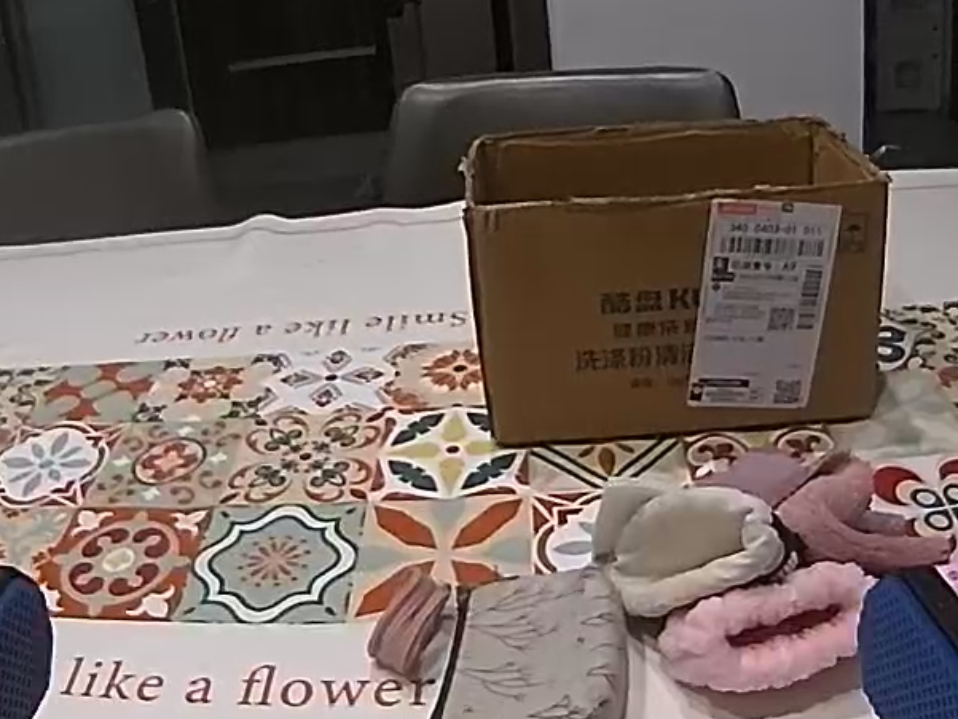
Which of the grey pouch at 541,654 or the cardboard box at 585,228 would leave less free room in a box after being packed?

the cardboard box

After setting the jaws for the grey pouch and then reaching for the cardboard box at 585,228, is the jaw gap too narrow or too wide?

too narrow

